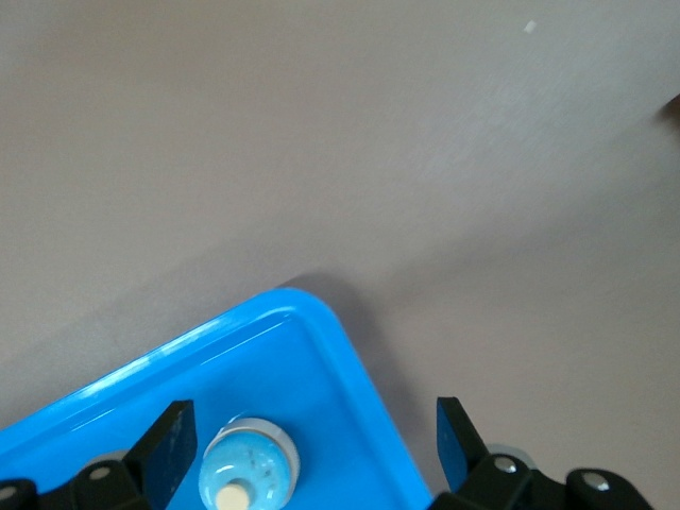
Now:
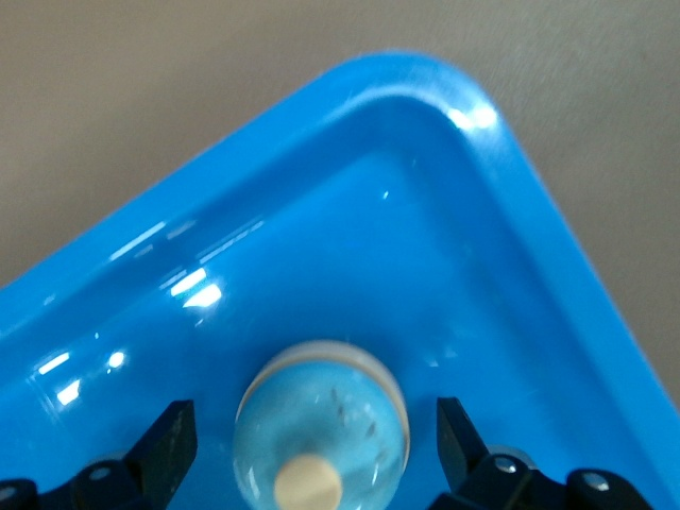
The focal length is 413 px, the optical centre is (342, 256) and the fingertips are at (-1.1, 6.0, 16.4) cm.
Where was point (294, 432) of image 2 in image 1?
[229, 471]
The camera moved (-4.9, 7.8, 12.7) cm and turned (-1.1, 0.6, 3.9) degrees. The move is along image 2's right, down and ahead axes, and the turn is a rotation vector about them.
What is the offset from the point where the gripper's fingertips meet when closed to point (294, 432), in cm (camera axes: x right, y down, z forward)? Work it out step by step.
Same point in image 1: (229, 471)
Lens distortion: small
With the camera's turn undone = (229, 471) rotated by (1.1, -0.6, -3.9) degrees = (240, 469)
Parallax in x = 240 - 294 = -54 px
Pixels from centre = 240 - 342 = -102 px
Depth = (focal length * move right - pixels from centre * move ahead) / parallax = (413 * (-4.9) - (-102) * 12.7) / (-54) = (-2023.7 - (-1295.4)) / (-54) = -728.3 / (-54) = 13.5 cm
Right of the camera = (x - centre x) * depth / focal length = (294 - 342) * 13.5 / 413 = -1.6 cm
Down from the camera = (y - centre y) * depth / focal length = (432 - 256) * 13.5 / 413 = 5.8 cm
From the fingertips = (right, down, depth) - fingertips = (-1.6, 5.8, 13.5) - (-1.1, 6.0, 16.4) = (-0.5, -0.2, -2.9) cm
Between the fingers? maybe
